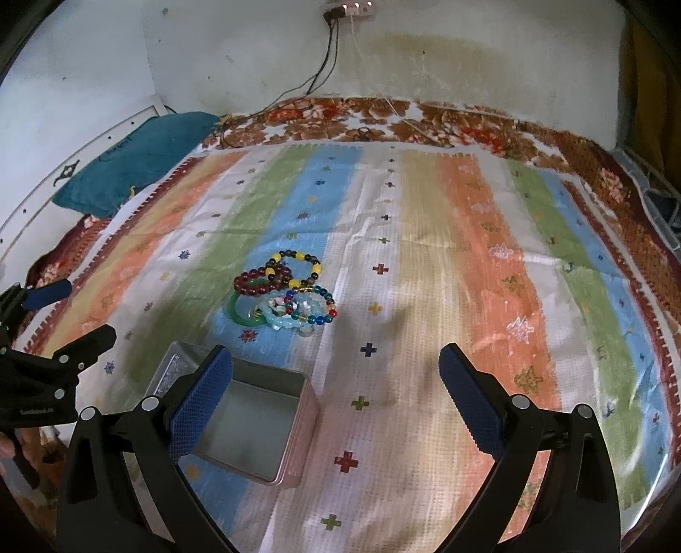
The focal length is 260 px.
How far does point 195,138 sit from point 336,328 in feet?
3.057

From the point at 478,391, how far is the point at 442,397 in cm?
17.8

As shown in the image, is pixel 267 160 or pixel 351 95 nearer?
pixel 267 160

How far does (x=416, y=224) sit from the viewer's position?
396 mm

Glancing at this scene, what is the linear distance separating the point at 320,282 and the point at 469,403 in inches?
10.65

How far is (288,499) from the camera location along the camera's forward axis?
162 millimetres

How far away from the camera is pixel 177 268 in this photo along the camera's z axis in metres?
0.375

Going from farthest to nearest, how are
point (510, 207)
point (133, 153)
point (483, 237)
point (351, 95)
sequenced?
1. point (351, 95)
2. point (133, 153)
3. point (510, 207)
4. point (483, 237)

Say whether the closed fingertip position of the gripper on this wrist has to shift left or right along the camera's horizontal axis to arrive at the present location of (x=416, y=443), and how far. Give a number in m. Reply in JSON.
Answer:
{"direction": "right", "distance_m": 0.067}

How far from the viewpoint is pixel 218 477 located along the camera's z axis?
0.565 feet

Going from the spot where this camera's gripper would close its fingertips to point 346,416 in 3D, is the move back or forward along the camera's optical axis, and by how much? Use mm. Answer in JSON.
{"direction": "forward", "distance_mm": 88}

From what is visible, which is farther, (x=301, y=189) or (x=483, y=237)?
(x=301, y=189)

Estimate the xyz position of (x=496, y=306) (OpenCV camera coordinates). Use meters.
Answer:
(0.197, 0.035, 0.287)

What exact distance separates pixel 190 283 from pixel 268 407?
23.3 cm

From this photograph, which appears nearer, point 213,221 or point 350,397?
point 350,397

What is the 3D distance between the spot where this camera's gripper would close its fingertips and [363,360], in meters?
0.139

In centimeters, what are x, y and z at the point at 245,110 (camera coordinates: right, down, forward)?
(-39.9, -70.9, 89.1)

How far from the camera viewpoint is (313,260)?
1.171 feet

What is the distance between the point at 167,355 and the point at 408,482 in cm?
24.7

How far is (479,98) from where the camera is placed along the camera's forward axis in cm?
67.8

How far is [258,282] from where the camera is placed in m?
0.337

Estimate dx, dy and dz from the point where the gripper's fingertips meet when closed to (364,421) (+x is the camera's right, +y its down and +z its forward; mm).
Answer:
(21, 93, 83)

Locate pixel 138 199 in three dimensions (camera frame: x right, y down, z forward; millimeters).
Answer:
(-603, -237, 584)

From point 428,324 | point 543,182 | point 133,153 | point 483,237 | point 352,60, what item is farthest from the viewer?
point 352,60

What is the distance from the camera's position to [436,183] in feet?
1.602

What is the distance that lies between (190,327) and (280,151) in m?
0.550

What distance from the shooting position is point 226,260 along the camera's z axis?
15.09 inches
